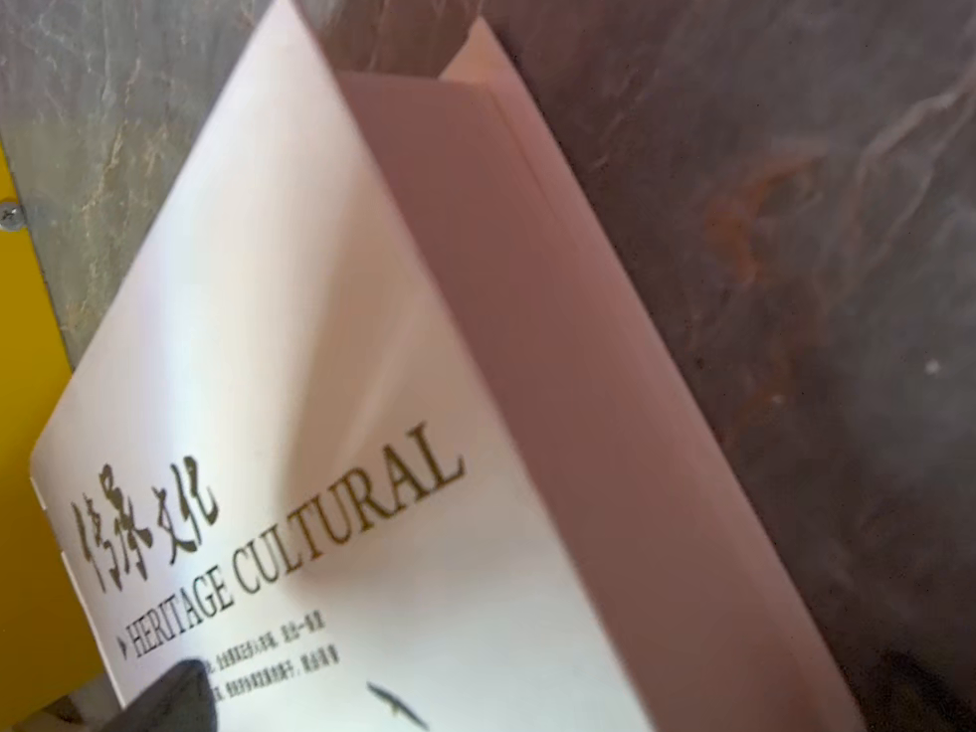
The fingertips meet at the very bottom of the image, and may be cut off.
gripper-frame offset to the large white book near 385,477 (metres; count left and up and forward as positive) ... (0.02, 0.03, 0.01)
